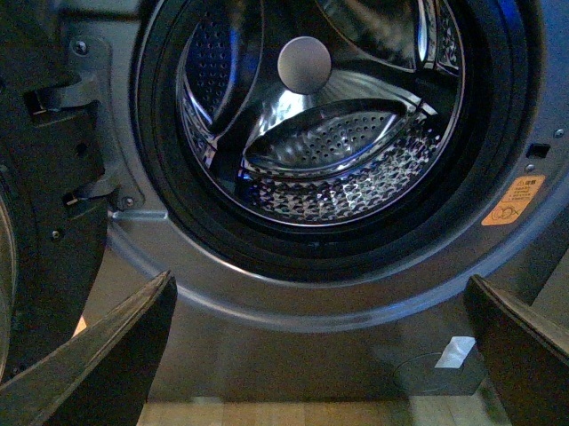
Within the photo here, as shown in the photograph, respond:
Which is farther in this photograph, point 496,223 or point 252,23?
point 252,23

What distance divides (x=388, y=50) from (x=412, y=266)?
48.7cm

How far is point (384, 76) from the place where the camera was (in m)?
0.740

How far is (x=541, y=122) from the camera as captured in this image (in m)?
0.327

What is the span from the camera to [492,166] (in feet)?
1.176

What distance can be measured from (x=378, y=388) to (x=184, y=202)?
1.422 feet

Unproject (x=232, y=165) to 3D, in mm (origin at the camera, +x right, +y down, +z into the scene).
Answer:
(-111, -113, 761)

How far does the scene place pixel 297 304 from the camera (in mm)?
457

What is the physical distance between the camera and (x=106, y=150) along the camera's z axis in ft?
1.078

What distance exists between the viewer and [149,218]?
0.375 meters

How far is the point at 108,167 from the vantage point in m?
0.335

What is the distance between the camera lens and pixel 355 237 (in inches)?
18.64

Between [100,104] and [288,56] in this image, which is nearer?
[100,104]

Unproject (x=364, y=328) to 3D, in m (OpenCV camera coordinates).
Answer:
(0.109, 0.151, 0.484)

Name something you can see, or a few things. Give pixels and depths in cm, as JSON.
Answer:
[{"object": "machine", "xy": [302, 306], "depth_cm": 45.9}, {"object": "open door", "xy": [44, 204], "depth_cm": 27.1}, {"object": "drum", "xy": [329, 151], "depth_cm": 78.9}]

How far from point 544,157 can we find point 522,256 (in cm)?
12.7

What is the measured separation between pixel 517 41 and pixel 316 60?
1.480ft
